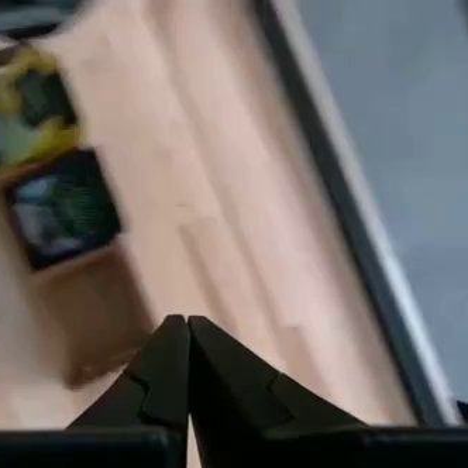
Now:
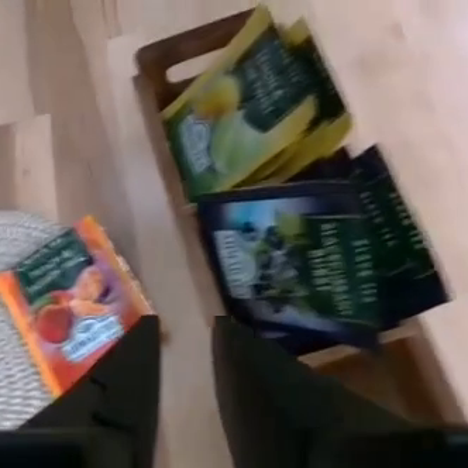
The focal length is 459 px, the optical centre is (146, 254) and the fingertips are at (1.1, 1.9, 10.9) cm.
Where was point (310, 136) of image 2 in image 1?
[61, 134]
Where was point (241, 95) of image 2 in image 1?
[20, 103]
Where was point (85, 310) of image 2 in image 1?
out of view
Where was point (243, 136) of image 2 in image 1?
[22, 131]
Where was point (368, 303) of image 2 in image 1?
[93, 220]
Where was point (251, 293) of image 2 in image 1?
[39, 240]
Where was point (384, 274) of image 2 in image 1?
[99, 205]
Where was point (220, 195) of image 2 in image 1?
[14, 176]
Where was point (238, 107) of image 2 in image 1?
[18, 111]
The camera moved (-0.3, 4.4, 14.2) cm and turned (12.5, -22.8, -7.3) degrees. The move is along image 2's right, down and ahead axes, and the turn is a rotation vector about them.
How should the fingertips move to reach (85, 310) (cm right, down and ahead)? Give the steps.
Same point in image 1: out of view, so can't triangulate
Depth ≈ 23.9 cm
Right of the camera = (x − centre x) × depth ÷ focal length = (85 − 146) × 23.9 ÷ 459 = -3.2 cm
Down from the camera = (y − centre y) × depth ÷ focal length = (310 − 254) × 23.9 ÷ 459 = 2.9 cm
Offset = (right, down, depth) − fingertips = (-3.2, 2.9, 23.9) − (1.1, 1.9, 10.9) = (-4.3, 1.0, 13.0) cm
Would the fingertips close on that exact spot? no
